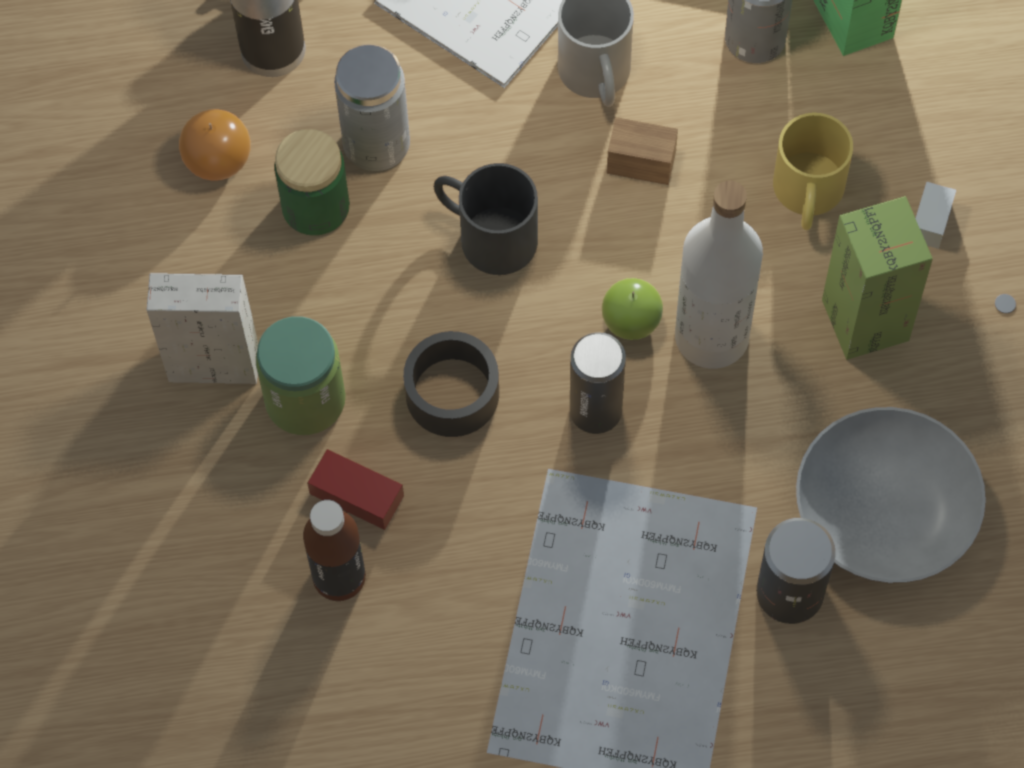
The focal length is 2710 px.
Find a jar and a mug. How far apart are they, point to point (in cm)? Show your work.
Jar: pixel (311, 182), depth ~ 270.6 cm
Mug: pixel (595, 46), depth ~ 277.4 cm
Gap across the image ~ 32.0 cm
Depth gap = 277.4 - 270.6 = 6.8 cm
Distance = sqrt(gap across the image**2 + depth gap**2) = sqrt(32.0**2 + 6.8**2) = 32.7 cm
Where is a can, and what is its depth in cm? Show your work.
Pixel: (795, 570)
Edge pixels: (762, 561), (828, 580)
Apparent span = sqrt((828 - 762)**2 + (580 - 561)**2) = 69 px
Physical span ~ 6.4 cm
Depth = focal length * physical span / apparent span = 2710 * 6.4 / 69 = 251.4 cm
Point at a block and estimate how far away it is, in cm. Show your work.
Pixel: (642, 151)
Edge pixels: (609, 145), (674, 157)
Apparent span = sqrt((674 - 609)**2 + (157 - 145)**2) = 66 px
Physical span ~ 6.8 cm
Depth = focal length * physical span / apparent span = 2710 * 6.8 / 66 = 279.2 cm
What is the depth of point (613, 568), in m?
2.65
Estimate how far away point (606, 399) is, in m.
2.63
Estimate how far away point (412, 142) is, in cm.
284.8
